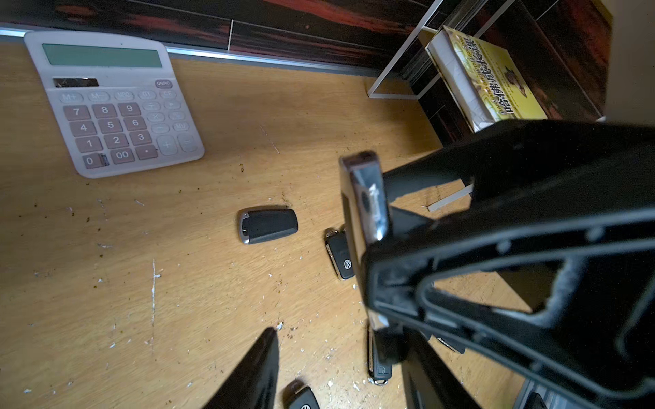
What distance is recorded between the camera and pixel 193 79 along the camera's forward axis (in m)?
0.338

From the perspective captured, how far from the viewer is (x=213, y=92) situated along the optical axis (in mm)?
346

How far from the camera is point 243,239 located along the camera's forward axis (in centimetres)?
28.3

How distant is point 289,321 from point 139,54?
35.6 cm

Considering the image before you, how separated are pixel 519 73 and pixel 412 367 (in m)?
0.638

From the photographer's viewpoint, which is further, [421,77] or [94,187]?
[421,77]

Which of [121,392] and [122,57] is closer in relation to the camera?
[121,392]

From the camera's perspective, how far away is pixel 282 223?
12.13 inches

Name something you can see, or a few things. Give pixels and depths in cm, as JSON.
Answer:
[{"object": "white calculator", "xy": [113, 103], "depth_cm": 25.6}, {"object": "black key fob", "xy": [267, 225], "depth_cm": 29.8}]

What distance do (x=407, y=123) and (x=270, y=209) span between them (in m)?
0.437

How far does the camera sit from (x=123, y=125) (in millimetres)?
256

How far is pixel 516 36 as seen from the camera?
501 millimetres

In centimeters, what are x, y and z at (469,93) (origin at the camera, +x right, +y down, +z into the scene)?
(20.3, -16.1, 34.9)

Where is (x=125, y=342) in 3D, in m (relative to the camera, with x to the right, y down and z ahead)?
(-0.194, 0.117, 0.211)

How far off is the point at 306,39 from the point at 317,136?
0.200m

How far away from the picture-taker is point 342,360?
301mm

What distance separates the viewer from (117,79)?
26.3 cm
